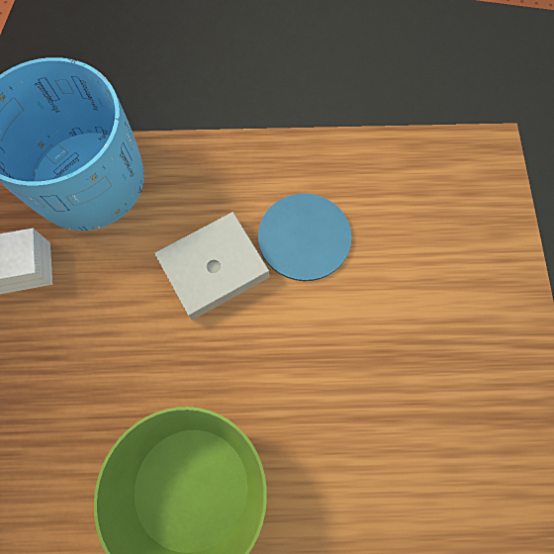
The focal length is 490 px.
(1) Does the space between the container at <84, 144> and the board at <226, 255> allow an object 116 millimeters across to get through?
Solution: Nope
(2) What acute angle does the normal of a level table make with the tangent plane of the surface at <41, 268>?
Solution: 0 degrees
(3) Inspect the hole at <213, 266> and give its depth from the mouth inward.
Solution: 4 millimeters
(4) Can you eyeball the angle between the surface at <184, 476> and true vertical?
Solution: 90 degrees
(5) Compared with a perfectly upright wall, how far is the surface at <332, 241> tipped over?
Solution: 90 degrees
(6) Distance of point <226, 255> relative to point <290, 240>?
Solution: 62 millimeters
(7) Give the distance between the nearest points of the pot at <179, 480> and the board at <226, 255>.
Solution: 80 millimeters
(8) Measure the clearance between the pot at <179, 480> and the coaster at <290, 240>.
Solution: 137 millimeters
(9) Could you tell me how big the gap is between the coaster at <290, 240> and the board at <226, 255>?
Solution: 5 millimeters
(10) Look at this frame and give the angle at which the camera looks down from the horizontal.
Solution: 72 degrees
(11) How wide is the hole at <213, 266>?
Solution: 12 millimeters
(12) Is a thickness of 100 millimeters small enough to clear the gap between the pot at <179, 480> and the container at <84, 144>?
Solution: Yep
